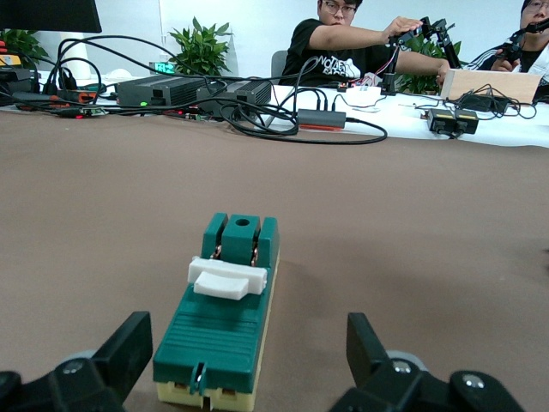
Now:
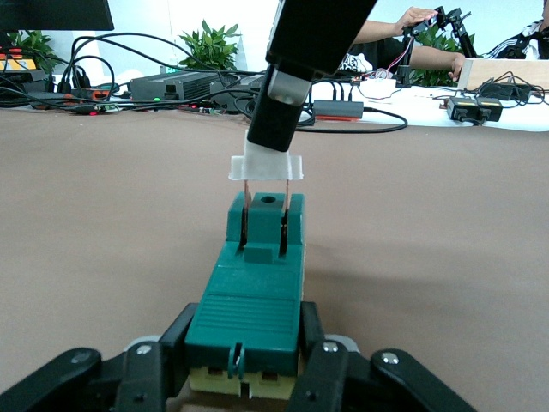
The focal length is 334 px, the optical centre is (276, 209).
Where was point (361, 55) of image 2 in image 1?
[350, 60]
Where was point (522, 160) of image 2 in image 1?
[490, 177]
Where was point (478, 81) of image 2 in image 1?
[459, 91]
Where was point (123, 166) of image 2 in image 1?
[108, 175]
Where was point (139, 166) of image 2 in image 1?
[123, 175]
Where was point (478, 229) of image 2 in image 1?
[440, 246]
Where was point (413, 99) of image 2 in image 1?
[396, 108]
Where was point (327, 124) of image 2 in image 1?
[310, 133]
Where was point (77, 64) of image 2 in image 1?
[64, 66]
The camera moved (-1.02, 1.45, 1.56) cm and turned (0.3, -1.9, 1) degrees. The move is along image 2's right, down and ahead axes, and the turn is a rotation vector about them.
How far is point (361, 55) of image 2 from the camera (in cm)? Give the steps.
In image 1: (350, 60)
Lens distortion: small
Without the rotation = (350, 60) rotated by (-0.3, 1.9, -1) degrees = (359, 60)
Parallax in y = 60 - 55 = 5 px, too small to triangulate
Estimated depth ≈ 158.4 cm
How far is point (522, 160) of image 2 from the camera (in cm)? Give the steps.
In image 1: (490, 177)
Lens distortion: small
Without the rotation = (490, 177) rotated by (-0.3, 1.9, -1) degrees = (505, 174)
Parallax in x = 505 - 522 = -17 px
Pixels from centre = 505 - 276 = 229 px
Depth = (focal length × move right - pixels from centre × move ahead) / parallax = (334 × (-1.02) - 229 × 1.56) / (-17) = (-340.68 - 357.24) / (-17) = -697.92 / (-17) = 41.1 cm
